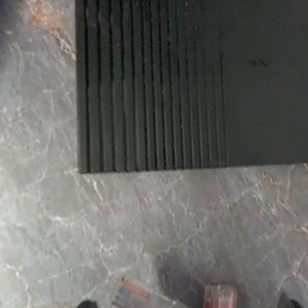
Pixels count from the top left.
Question: Guess how far the red plug located at (219, 306) is from the lens.
Answer: 12.1 cm

Question: Guess how far point (118, 30) is from the lens.
Answer: 10.8 cm

Question: Guess how far point (172, 265) is from the lens.
Answer: 13.2 cm

Question: Guess how far point (246, 39) is from the lens.
Answer: 10.7 cm

